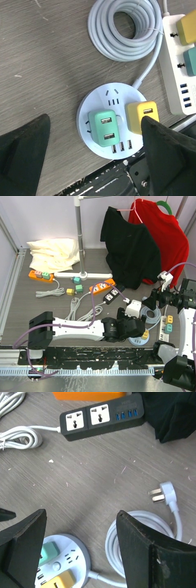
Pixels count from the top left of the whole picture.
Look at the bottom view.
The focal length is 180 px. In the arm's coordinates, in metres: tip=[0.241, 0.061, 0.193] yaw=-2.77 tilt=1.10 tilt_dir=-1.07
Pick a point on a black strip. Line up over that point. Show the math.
Black strip: at (103, 416)
Spot straight below the gripper: (107, 522)
Offset right in the picture ≈ 0.003 m
Offset up in the picture ≈ 0.191 m
Picture right, in the arm's axes = (cos(yaw), sin(yaw)) = (cos(-2.77), sin(-2.77)) = (-0.932, -0.363)
Picture up, in the arm's axes = (-sin(yaw), cos(yaw)) = (0.363, -0.932)
Move = offset right * picture right + offset up * picture up = 0.003 * (-0.932, -0.363) + 0.191 * (0.363, -0.932) = (0.067, -0.179) m
Goal = tip + move = (0.241, 0.061) + (0.067, -0.179) = (0.308, -0.118) m
Distance to move = sqrt(0.067^2 + (-0.179)^2) = 0.191 m
Lined up already (within 0.02 m)? 0.191 >= 0.02, so no
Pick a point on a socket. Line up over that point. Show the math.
Socket: at (70, 555)
Spot straight below the gripper: (107, 522)
Offset right in the picture ≈ -0.064 m
Offset up in the picture ≈ -0.056 m
Picture right, in the arm's axes = (cos(yaw), sin(yaw)) = (cos(-2.77), sin(-2.77)) = (-0.932, -0.363)
Picture up, in the arm's axes = (-sin(yaw), cos(yaw)) = (0.363, -0.932)
Move = offset right * picture right + offset up * picture up = -0.064 * (-0.932, -0.363) + (-0.056) * (0.363, -0.932) = (0.039, 0.075) m
Goal = tip + move = (0.241, 0.061) + (0.039, 0.075) = (0.280, 0.136) m
Distance to move = sqrt(0.039^2 + 0.075^2) = 0.085 m
Lined up already (within 0.02 m)? 0.085 >= 0.02, so no
